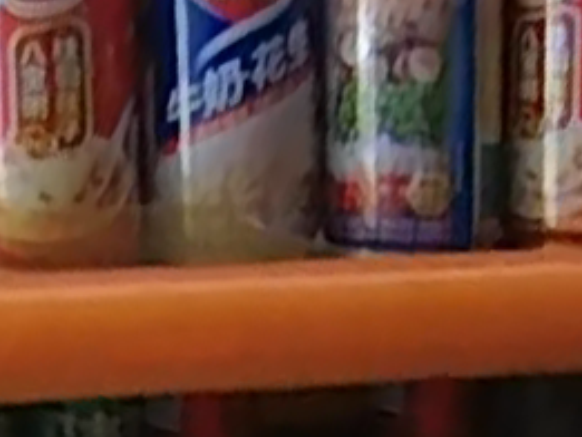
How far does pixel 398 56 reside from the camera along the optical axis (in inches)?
21.76

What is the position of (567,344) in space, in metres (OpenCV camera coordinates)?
(0.094, 0.043, 0.543)

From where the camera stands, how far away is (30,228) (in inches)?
20.83

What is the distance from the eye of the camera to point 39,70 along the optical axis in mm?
524

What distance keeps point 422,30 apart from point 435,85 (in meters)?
0.02

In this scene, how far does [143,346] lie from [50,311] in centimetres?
3.3

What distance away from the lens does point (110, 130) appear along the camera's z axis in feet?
1.81

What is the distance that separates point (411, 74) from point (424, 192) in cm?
4.2

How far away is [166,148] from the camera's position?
558 mm

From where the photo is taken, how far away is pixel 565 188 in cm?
56.7

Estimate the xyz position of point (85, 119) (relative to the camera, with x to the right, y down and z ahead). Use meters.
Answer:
(-0.071, -0.034, 0.533)

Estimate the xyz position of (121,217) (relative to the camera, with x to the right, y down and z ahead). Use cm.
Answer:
(-5.8, 0.0, 52.7)

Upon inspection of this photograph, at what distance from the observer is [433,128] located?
0.55 metres

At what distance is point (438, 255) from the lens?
1.795 ft

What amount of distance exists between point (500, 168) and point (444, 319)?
0.07 m

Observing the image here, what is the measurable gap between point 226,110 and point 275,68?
24 mm

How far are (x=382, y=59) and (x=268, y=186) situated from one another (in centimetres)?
6.0

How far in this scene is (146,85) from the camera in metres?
0.56
